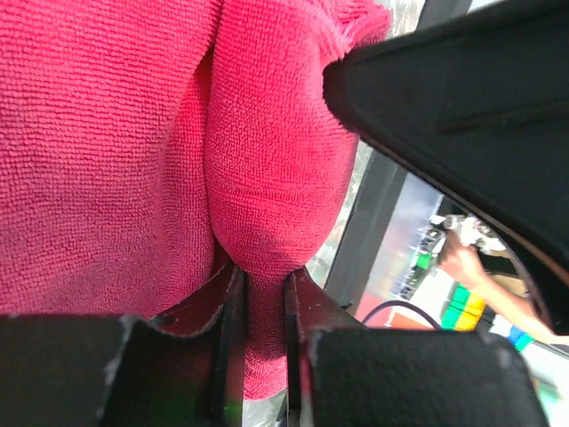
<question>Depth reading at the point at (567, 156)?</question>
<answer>about 7.3 cm</answer>
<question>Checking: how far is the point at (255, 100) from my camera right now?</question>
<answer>about 9.4 cm</answer>
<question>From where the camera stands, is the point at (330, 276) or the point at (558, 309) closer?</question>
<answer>the point at (558, 309)</answer>
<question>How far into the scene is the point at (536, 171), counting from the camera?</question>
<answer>about 7.6 cm</answer>
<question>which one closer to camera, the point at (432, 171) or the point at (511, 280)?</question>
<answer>the point at (432, 171)</answer>
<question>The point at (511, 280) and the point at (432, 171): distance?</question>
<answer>about 106.0 cm</answer>
